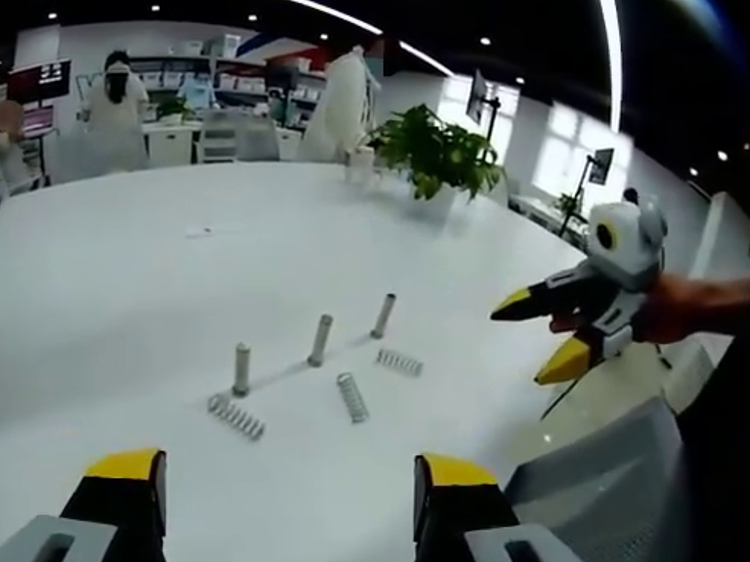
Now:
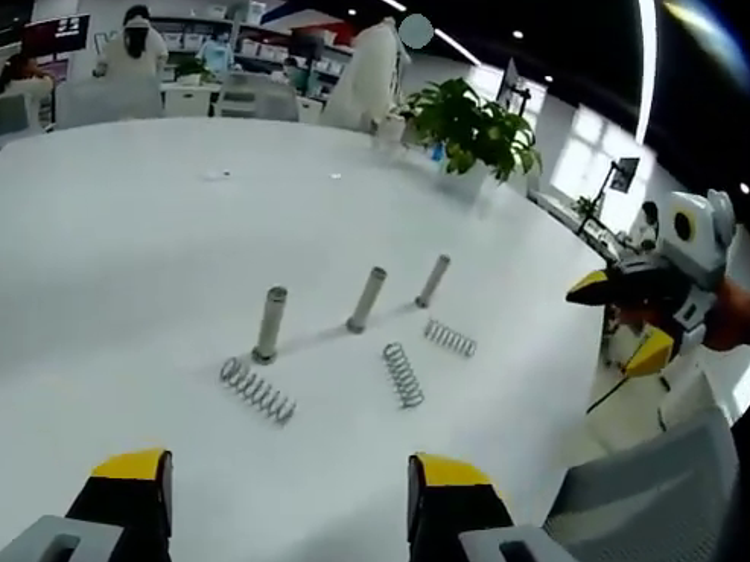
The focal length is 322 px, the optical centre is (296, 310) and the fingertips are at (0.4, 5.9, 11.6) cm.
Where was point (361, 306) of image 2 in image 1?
[317, 346]
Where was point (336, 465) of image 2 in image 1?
[298, 469]
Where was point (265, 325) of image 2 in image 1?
[238, 369]
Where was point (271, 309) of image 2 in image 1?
[240, 358]
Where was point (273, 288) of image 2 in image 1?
[239, 344]
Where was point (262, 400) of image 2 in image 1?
[239, 424]
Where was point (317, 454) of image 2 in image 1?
[282, 461]
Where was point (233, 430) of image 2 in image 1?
[219, 446]
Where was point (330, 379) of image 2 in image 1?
[293, 405]
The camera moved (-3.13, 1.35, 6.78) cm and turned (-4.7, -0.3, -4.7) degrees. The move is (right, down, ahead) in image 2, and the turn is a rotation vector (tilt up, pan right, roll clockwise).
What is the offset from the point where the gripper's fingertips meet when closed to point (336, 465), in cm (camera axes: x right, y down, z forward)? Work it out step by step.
Same point in image 1: (298, 469)
Lens distortion: too large to triangulate
Estimated depth: about 17.2 cm
Right of the camera: about 2.4 cm
Down from the camera: about 9.0 cm
From the fingertips = (right, down, depth) - fingertips = (2.4, 9.0, 17.2) - (0.4, 5.9, 11.6) = (2.0, 3.1, 5.6) cm
Would the fingertips close on that exact spot? no
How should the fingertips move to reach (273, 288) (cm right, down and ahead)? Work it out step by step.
Same point in image 1: (239, 344)
Lens distortion: small
With the camera's turn undone = (239, 344) rotated by (4.7, 0.3, 4.7) degrees = (239, 313)
Parallax in x = 239 - 273 = -34 px
Pixels from centre = 239 - 296 = -57 px
Depth = (focal length * move right - pixels from centre * move ahead) / parallax = (322 * (-3.13) - (-57) * 6.78) / (-34) = (-1007.86 - (-386.46)) / (-34) = -621.4 / (-34) = 18.3 cm
Right of the camera = (x - centre x) * depth / focal length = (273 - 296) * 18.3 / 322 = -1.3 cm
Down from the camera = (y - centre y) * depth / focal length = (288 - 310) * 18.3 / 322 = -1.3 cm
From the fingertips = (right, down, depth) - fingertips = (-1.3, -1.3, 18.3) - (0.4, 5.9, 11.6) = (-1.7, -7.2, 6.7) cm
Would the fingertips close on that exact spot? no
